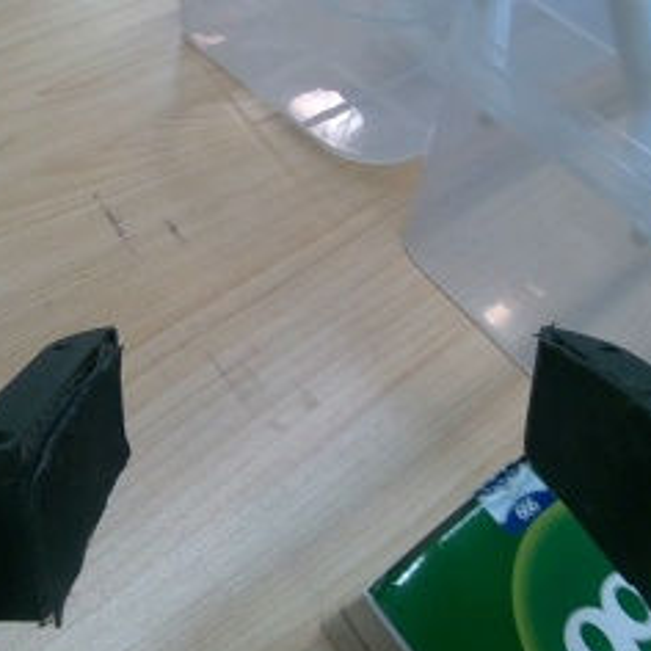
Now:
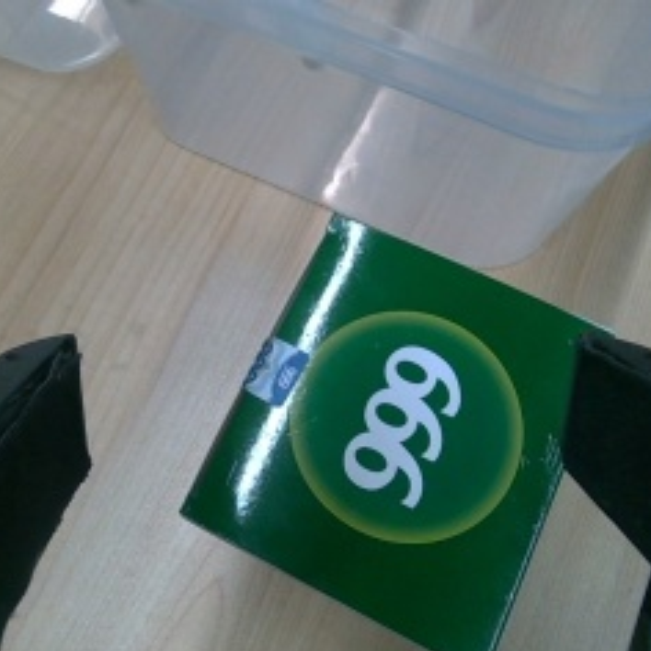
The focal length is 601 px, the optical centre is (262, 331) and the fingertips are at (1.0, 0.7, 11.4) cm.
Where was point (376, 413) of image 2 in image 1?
[615, 594]
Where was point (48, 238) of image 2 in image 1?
[263, 283]
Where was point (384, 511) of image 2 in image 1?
out of view
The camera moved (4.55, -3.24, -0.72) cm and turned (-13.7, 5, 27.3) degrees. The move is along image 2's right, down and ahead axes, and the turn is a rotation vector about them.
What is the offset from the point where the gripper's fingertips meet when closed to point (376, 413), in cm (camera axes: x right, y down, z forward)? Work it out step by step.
Same point in image 1: (615, 594)
Lens distortion: small
With the camera's turn undone = (615, 594) rotated by (13.7, -5, -27.3) degrees = (578, 274)
Disparity in x = 578 - 376 = 202 px
Pixels from centre = 578 - 262 = 316 px
Depth = (focal length × move right - pixels from centre × move ahead) / disparity = (601 × 4.55 - 316 × (-0.72)) / 202 = (2734.55 - (-227.52)) / 202 = 2962.07 / 202 = 14.7 cm
Right of the camera = (x - centre x) × depth / focal length = (376 - 262) × 14.7 / 601 = 2.8 cm
Down from the camera = (y - centre y) × depth / focal length = (413 - 331) × 14.7 / 601 = 2.0 cm
From the fingertips = (right, down, depth) - fingertips = (2.8, 2.0, 14.7) - (1.0, 0.7, 11.4) = (1.8, 1.3, 3.3) cm
Between the fingers? no
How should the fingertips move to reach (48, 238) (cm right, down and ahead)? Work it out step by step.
Same point in image 1: (263, 283)
Lens distortion: small
With the camera's turn undone = (263, 283) rotated by (13.7, -5, -27.3) degrees = (153, 156)
Disparity in x = 153 - 48 = 105 px
Pixels from centre = 153 - 262 = -109 px
Depth = (focal length × move right - pixels from centre × move ahead) / disparity = (601 × 4.55 - (-109) × (-0.72)) / 105 = (2734.55 - 78.48) / 105 = 2656.07 / 105 = 25.3 cm
Right of the camera = (x - centre x) × depth / focal length = (48 - 262) × 25.3 / 601 = -9.0 cm
Down from the camera = (y - centre y) × depth / focal length = (238 - 331) × 25.3 / 601 = -3.9 cm
From the fingertips = (right, down, depth) - fingertips = (-9.0, -3.9, 25.3) - (1.0, 0.7, 11.4) = (-10.0, -4.6, 13.9) cm
Between the fingers? no
